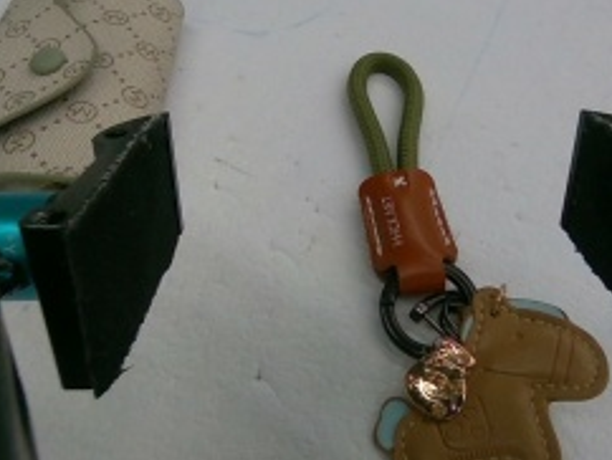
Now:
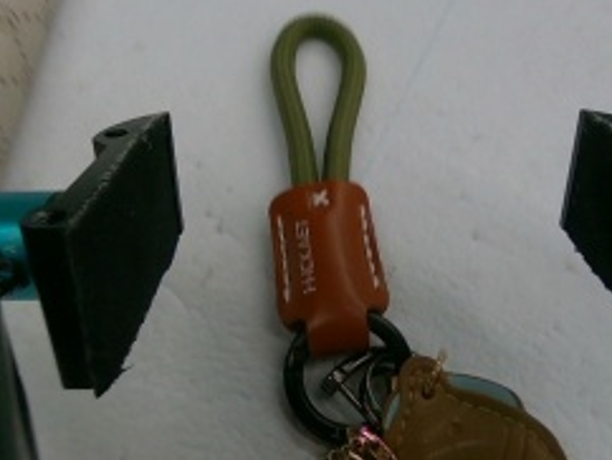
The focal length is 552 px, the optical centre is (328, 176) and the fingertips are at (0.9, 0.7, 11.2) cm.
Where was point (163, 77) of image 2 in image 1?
[261, 99]
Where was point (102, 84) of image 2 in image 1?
[214, 105]
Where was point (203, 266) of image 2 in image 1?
[307, 236]
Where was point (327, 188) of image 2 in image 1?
[403, 174]
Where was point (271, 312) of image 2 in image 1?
[363, 268]
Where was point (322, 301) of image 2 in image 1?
[407, 253]
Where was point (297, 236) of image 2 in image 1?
[384, 207]
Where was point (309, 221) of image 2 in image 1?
[392, 196]
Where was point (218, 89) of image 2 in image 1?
[307, 108]
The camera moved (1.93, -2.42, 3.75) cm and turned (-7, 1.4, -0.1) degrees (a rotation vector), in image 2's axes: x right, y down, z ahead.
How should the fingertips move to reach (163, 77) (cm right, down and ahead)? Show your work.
Match in image 1: (261, 99)
Lens distortion: small
Without the rotation = (261, 99) rotated by (7, -1.4, 0.1) degrees = (246, 28)
Shift in x = 246 − 163 = 83 px
Pixels from centre = 246 − 328 = -82 px
Depth = (focal length × move right − pixels from centre × move ahead) / shift = (552 × 1.93 − (-82) × 3.75) / 83 = (1065.36 − (-307.5)) / 83 = 1372.86 / 83 = 16.5 cm
Right of the camera = (x − centre x) × depth / focal length = (163 − 328) × 16.5 / 552 = -4.9 cm
Down from the camera = (y − centre y) × depth / focal length = (77 − 176) × 16.5 / 552 = -3.0 cm
From the fingertips = (right, down, depth) − fingertips = (-4.9, -3.0, 16.5) − (0.9, 0.7, 11.2) = (-5.8, -3.7, 5.3) cm
Between the fingers? no
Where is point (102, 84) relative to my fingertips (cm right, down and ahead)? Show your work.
Match in image 1: (214, 105)
Lens distortion: small
Without the rotation = (214, 105) rotated by (7, -1.4, 0.1) degrees = (197, 34)
Shift in x = 197 − 102 = 95 px
Pixels from centre = 197 − 328 = -131 px
Depth = (focal length × move right − pixels from centre × move ahead) / shift = (552 × 1.93 − (-131) × 3.75) / 95 = (1065.36 − (-491.25)) / 95 = 1556.61 / 95 = 16.4 cm
Right of the camera = (x − centre x) × depth / focal length = (102 − 328) × 16.4 / 552 = -6.7 cm
Down from the camera = (y − centre y) × depth / focal length = (84 − 176) × 16.4 / 552 = -2.7 cm
From the fingertips = (right, down, depth) − fingertips = (-6.7, -2.7, 16.4) − (0.9, 0.7, 11.2) = (-7.6, -3.4, 5.2) cm
Between the fingers? no
